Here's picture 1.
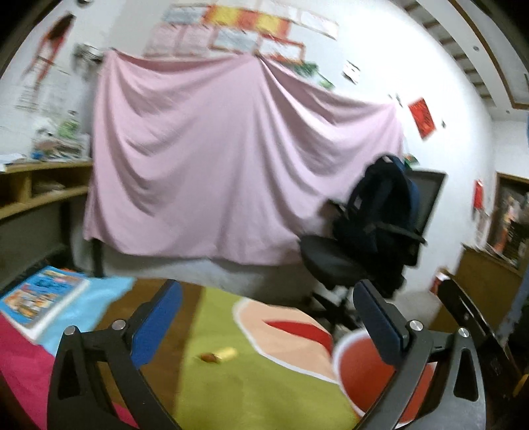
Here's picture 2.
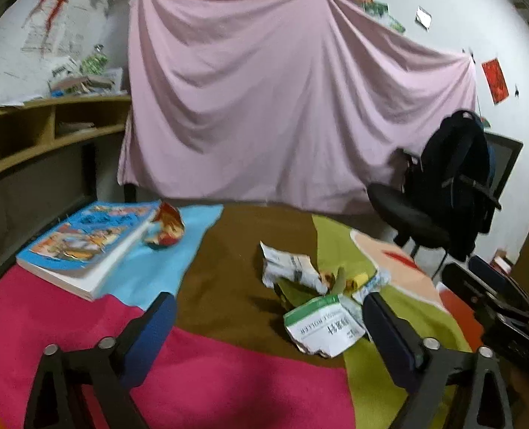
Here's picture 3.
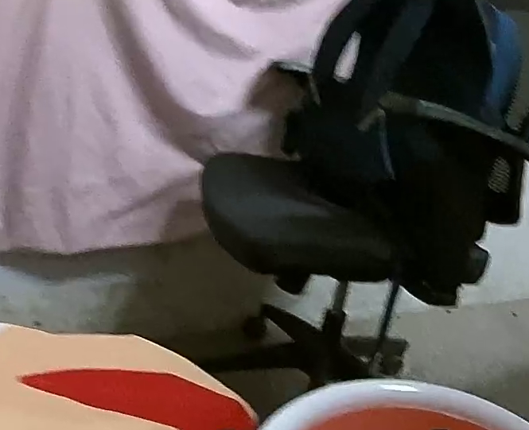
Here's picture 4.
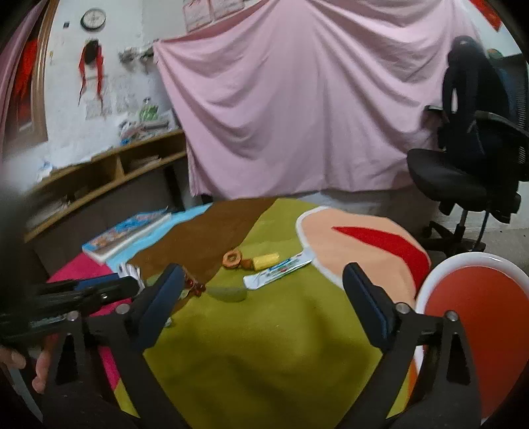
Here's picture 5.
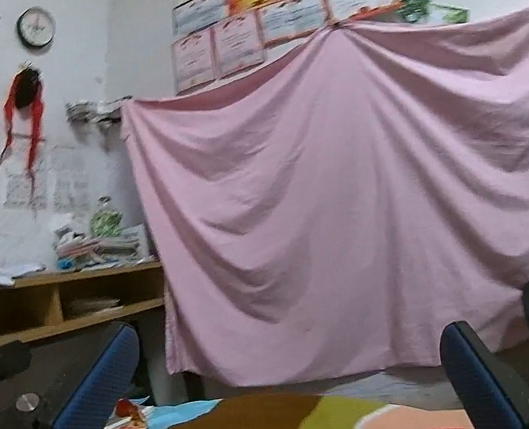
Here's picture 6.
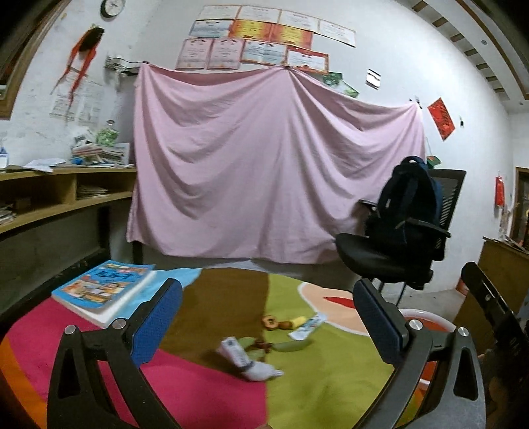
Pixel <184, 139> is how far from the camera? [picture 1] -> 875 mm.
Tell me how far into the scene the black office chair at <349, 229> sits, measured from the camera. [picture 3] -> 656 mm.
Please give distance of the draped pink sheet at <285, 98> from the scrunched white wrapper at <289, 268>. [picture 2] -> 893 mm.
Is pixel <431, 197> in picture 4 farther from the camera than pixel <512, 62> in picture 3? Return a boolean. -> False
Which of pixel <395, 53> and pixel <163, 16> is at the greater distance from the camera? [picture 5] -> Pixel <163, 16>.
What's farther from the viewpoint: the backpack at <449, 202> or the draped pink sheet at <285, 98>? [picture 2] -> The draped pink sheet.
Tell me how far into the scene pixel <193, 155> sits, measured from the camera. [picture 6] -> 973 mm.
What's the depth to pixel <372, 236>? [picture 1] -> 672 mm.
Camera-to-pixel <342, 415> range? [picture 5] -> 327 mm.
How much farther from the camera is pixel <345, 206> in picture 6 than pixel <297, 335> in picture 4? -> 983 mm.
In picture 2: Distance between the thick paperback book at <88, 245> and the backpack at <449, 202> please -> 925 mm.
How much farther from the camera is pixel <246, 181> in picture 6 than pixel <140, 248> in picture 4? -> 772 mm.
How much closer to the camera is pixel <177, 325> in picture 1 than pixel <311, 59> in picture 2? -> 582 mm.
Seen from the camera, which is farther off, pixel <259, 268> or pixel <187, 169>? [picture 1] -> Pixel <259, 268>.
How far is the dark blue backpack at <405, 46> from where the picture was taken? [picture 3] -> 625 mm.
